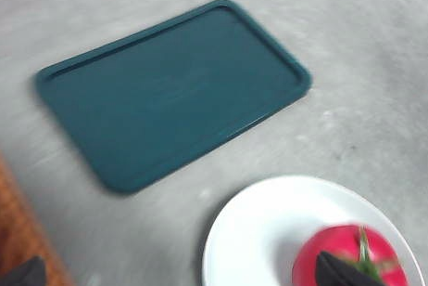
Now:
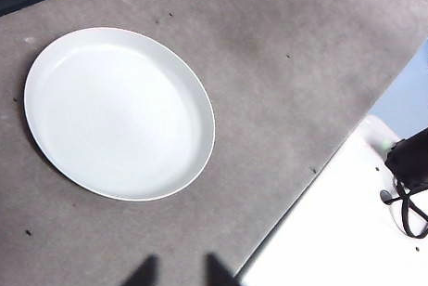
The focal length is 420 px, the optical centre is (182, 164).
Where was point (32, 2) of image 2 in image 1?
[208, 151]
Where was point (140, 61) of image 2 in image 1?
[323, 210]
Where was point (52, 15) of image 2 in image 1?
[227, 163]
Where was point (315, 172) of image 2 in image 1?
out of view
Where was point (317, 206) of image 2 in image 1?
out of view
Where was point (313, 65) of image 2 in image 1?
out of view
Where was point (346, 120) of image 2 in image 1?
out of view
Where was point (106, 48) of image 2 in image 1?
[284, 198]
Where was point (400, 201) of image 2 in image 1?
out of view
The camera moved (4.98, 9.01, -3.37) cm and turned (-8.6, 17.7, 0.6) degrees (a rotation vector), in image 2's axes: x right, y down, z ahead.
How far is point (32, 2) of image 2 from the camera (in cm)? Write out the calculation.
In image 1: (208, 151)
Lens distortion: small
Corrected for the turn = (208, 151) rotated by (8.6, -17.7, -0.6) degrees = (75, 86)
Shift in y = 86 - 2 = 84 px
Pixels from centre = 86 - 164 = -78 px
Depth = (focal length · move down - pixels from centre · move ahead) / shift = (420 · 9.01 - (-78) · (-3.37)) / 84 = (3784.2 - 262.86) / 84 = 3521.34 / 84 = 41.9 cm
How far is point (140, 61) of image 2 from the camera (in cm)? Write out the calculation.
In image 1: (323, 210)
Lens distortion: small
Corrected for the turn = (323, 210) rotated by (8.6, -17.7, -0.6) degrees = (188, 145)
Shift in y = 145 - 61 = 84 px
Pixels from centre = 145 - 164 = -19 px
Depth = (focal length · move down - pixels from centre · move ahead) / shift = (420 · 9.01 - (-19) · (-3.37)) / 84 = (3784.2 - 64.03) / 84 = 3720.17 / 84 = 44.3 cm
